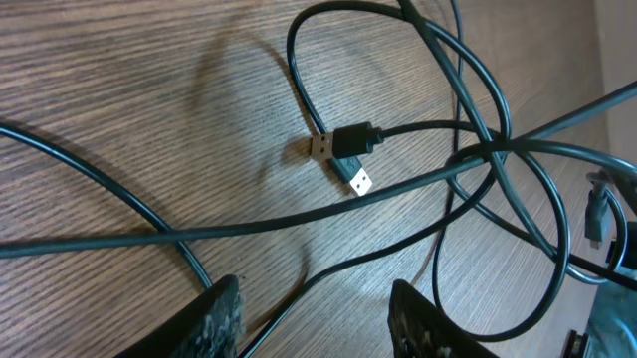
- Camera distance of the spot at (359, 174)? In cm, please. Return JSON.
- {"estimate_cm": 16.8}
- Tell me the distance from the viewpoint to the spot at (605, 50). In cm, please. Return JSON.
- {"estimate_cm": 59.6}
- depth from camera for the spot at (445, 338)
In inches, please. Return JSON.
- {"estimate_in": 2.4}
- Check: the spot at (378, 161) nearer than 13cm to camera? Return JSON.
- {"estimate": false}
